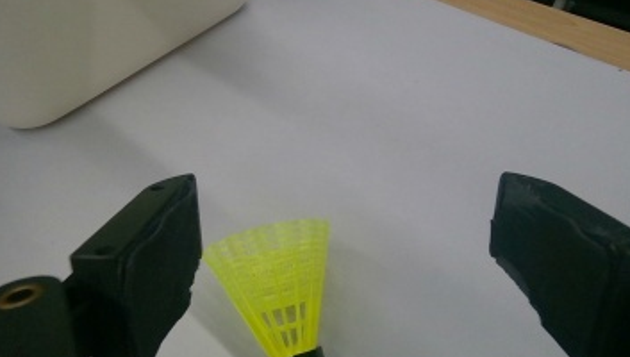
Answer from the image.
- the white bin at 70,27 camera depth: 24.7 cm
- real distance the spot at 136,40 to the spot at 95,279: 27.7 cm
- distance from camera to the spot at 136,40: 29.0 cm
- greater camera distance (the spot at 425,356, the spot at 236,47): The spot at 236,47
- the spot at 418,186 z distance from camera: 25.4 cm
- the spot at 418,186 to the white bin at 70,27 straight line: 24.8 cm
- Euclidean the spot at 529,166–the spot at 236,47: 25.1 cm
